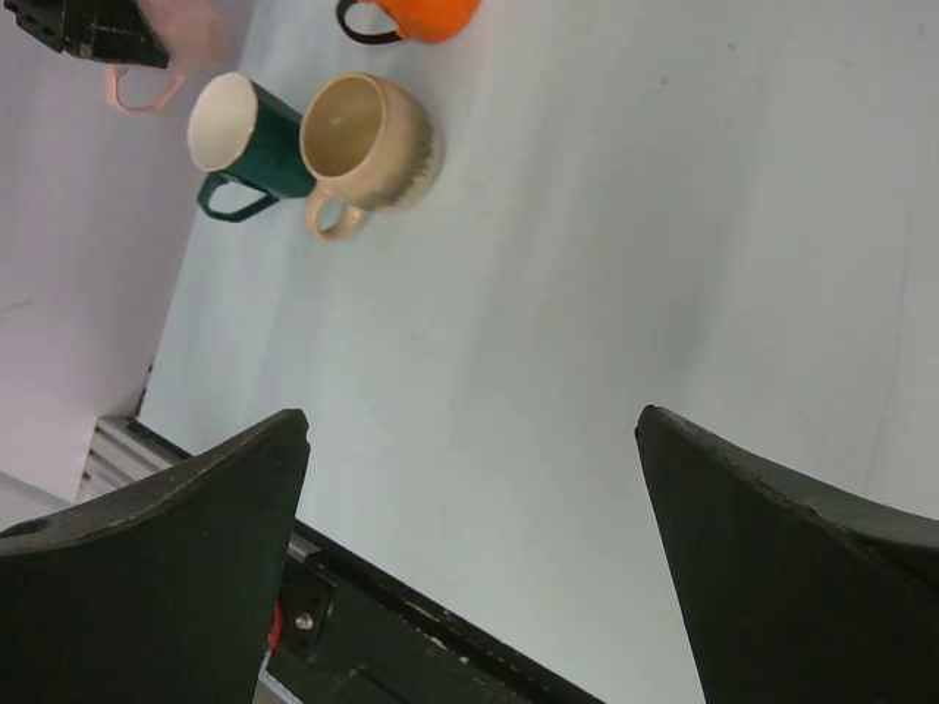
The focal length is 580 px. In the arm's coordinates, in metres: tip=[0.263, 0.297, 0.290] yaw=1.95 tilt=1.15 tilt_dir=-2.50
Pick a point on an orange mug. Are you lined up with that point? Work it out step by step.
Orange mug: pixel (426, 21)
Spot straight below the gripper: (680, 445)
Offset right in the picture: about -0.168 m
Offset up in the picture: about 0.350 m
Picture right, in the arm's axes = (cos(yaw), sin(yaw)) = (cos(1.95), sin(1.95)) = (-0.370, 0.929)
Picture up, in the arm's axes = (-sin(yaw), cos(yaw)) = (-0.929, -0.370)
Move = offset right * picture right + offset up * picture up = -0.168 * (-0.370, 0.929) + 0.350 * (-0.929, -0.370) = (-0.263, -0.286) m
Target = tip + move = (0.263, 0.297) + (-0.263, -0.286) = (0.000, 0.011) m
Distance to move = sqrt((-0.263)^2 + (-0.286)^2) = 0.389 m
Lined up (within 0.02 m)? 0.389 >= 0.02, so no
